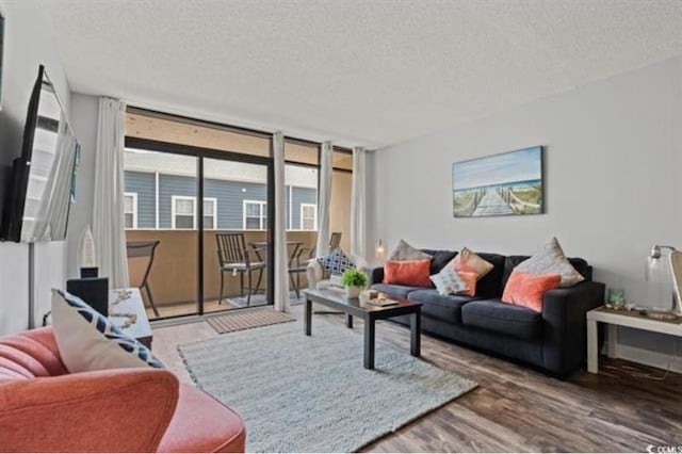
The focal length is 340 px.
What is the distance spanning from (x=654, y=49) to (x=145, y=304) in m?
5.58

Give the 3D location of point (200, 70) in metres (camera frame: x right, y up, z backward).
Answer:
(-1.20, 1.34, -2.95)

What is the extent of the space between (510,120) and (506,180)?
672mm

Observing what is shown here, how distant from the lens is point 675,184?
8.97ft

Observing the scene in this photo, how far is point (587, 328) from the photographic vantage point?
2.73 metres

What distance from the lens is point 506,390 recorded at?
238 cm

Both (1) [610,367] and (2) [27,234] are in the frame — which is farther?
(1) [610,367]

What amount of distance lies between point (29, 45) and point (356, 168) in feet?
13.9

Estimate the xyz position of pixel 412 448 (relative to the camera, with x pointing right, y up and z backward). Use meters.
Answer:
(0.37, -1.14, -1.77)

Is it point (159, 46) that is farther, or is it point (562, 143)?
point (562, 143)

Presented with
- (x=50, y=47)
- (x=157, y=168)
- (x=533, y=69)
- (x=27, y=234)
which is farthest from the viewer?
(x=157, y=168)

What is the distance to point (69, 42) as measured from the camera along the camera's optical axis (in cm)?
253

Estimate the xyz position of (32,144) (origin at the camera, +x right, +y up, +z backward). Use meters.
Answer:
(-1.32, 0.35, -1.47)

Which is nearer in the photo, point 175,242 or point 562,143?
point 562,143

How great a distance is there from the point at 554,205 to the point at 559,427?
89.3 inches

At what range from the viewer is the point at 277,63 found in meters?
2.83

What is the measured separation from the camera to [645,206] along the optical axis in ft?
9.48

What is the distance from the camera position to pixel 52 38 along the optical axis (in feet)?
8.04

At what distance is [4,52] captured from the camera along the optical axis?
1.51 metres

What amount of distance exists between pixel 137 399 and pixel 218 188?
4.07 metres

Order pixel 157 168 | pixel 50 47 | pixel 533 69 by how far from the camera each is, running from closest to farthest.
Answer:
pixel 50 47
pixel 533 69
pixel 157 168

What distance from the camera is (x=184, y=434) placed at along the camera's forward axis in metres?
1.10

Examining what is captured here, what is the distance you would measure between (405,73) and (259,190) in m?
2.73
